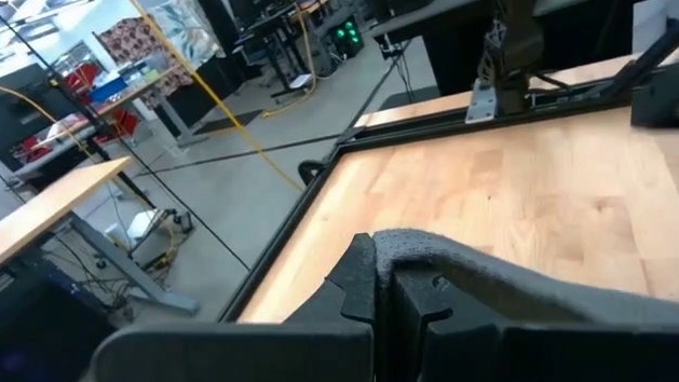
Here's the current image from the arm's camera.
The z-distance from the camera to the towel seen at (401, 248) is 0.09 m.
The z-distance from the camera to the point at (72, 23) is 4.28 m.
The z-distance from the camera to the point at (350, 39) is 5.32 m.
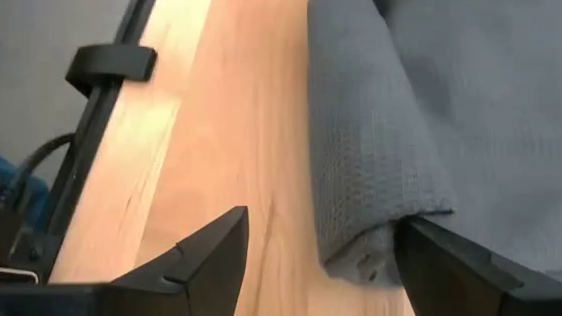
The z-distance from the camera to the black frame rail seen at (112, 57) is 0.22 m.
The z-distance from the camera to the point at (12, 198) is 0.17 m.
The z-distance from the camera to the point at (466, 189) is 0.17 m.
